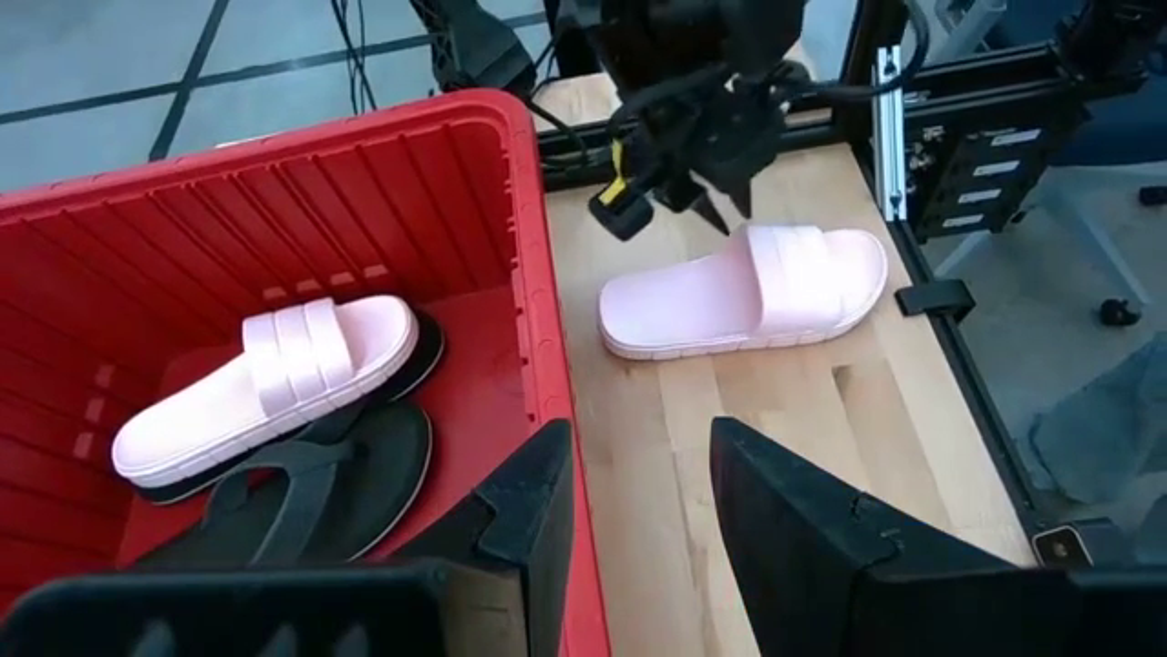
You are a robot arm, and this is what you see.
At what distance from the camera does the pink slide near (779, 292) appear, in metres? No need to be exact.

Depth: 0.47 metres.

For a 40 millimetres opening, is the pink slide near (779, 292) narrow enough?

no

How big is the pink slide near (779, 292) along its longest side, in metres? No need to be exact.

It measures roughly 0.24 metres.

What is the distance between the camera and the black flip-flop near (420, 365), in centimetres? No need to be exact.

About 51 centimetres.

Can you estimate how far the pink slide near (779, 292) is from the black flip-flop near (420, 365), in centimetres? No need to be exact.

About 31 centimetres, straight-line.

